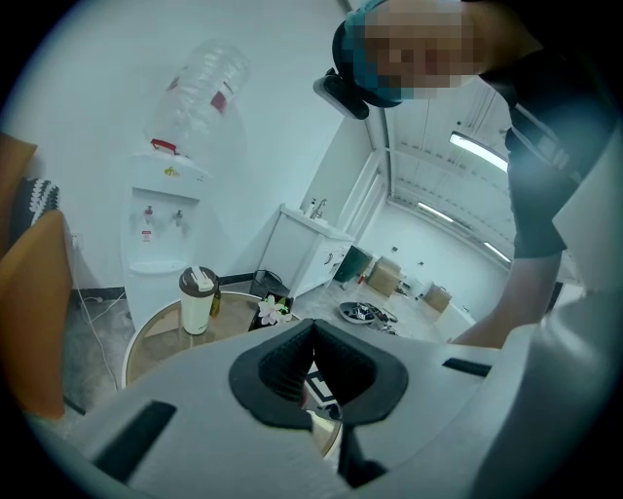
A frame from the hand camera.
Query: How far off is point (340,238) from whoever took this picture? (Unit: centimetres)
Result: 133.6 cm
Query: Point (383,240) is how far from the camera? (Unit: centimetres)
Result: 491.0 cm
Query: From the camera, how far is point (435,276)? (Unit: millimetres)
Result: 4121 mm
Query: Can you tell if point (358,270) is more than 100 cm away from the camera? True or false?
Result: true
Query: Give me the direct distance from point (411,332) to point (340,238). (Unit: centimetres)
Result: 204.2 cm
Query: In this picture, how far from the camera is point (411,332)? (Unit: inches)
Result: 73.5 in
